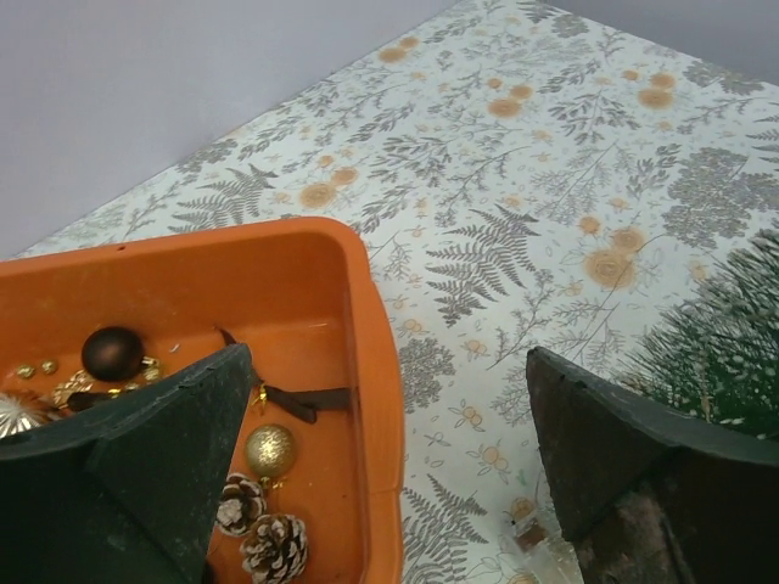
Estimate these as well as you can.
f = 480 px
> In a copy of this image mirrored left-to-right, is the dark ball at pixel x=112, y=353 to the left or right of the pine cone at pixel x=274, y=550?
right
> To keep clear of the gold ribbed ball at pixel x=272, y=449, should the operator jog the gripper to the right or left, as seen in the camera image?
right
> If this image had been mistakenly mirrored left-to-right, on which side of the pine cone would the dark ball at pixel x=112, y=353 appear, right or left?
right
> Trimming the picture strip by strip from its top, does the gold ribbed ball at pixel x=272, y=449 survive longer than the dark ball at pixel x=112, y=353?
yes
> Trimming the image from the top edge downward, which of the gold ribbed ball at pixel x=272, y=449 or the pine cone stays visible longer?
the pine cone
